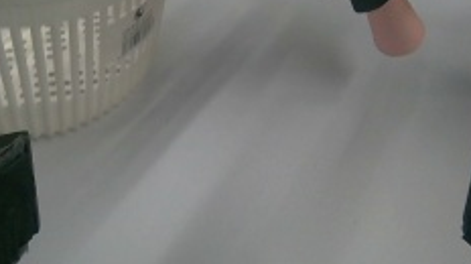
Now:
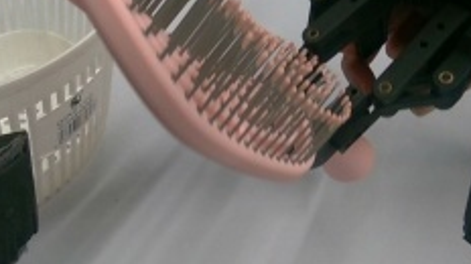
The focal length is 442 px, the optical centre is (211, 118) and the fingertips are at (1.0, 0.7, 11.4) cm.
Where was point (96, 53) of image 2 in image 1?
out of view
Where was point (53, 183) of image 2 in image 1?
[112, 98]
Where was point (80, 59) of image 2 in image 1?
out of view
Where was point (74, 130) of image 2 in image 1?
[134, 45]
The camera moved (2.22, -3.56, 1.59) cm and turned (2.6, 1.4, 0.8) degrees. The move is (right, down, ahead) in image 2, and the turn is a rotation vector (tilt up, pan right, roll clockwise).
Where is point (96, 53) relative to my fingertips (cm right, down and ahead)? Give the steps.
Same point in image 1: out of view, so can't triangulate
Estimated depth ~ 21.5 cm
Right of the camera = (x - centre x) * depth / focal length = (96 - 211) * 21.5 / 442 = -5.6 cm
Down from the camera = (y - centre y) * depth / focal length = (53 - 118) * 21.5 / 442 = -3.2 cm
From the fingertips = (right, down, depth) - fingertips = (-5.6, -3.2, 21.5) - (1.0, 0.7, 11.4) = (-6.6, -3.9, 10.1) cm
Between the fingers? no
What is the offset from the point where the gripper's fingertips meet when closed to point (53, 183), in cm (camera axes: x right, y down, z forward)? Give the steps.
Same point in image 1: (112, 98)
Lens distortion: small
Corrected for the turn = (112, 98) rotated by (-2.6, -1.4, -0.8) degrees = (101, 119)
Disparity in y = 119 - 183 = -64 px
Pixels from centre = 119 - 118 = 1 px
Depth = (focal length * move down - pixels from centre * move ahead) / disparity = (442 * (-3.56) - 1 * 1.59) / (-64) = (-1573.52 - 1.59) / (-64) = -1575.11 / (-64) = 24.6 cm
Right of the camera = (x - centre x) * depth / focal length = (53 - 211) * 24.6 / 442 = -8.8 cm
Down from the camera = (y - centre y) * depth / focal length = (183 - 118) * 24.6 / 442 = 3.6 cm
From the fingertips = (right, down, depth) - fingertips = (-8.8, 3.6, 24.6) - (1.0, 0.7, 11.4) = (-9.8, 2.9, 13.2) cm
Between the fingers? no
